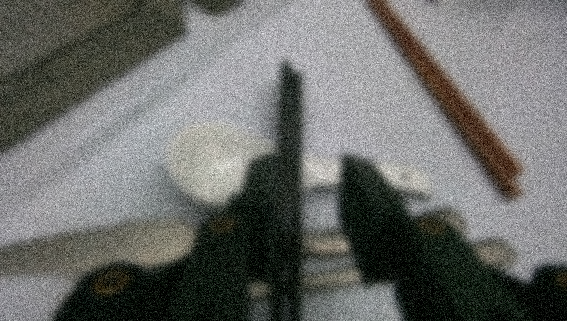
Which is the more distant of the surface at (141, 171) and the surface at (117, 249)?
surface at (141, 171)
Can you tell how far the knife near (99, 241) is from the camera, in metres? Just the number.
0.124
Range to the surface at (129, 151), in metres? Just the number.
0.151
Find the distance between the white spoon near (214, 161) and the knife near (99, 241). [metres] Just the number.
0.059
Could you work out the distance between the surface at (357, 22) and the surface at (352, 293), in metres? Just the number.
0.211
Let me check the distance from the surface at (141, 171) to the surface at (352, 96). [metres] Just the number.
0.135
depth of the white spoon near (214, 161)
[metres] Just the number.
0.136
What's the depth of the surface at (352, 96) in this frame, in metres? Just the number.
0.192
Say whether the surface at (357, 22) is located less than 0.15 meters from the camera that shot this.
No.
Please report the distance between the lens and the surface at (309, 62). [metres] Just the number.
0.206
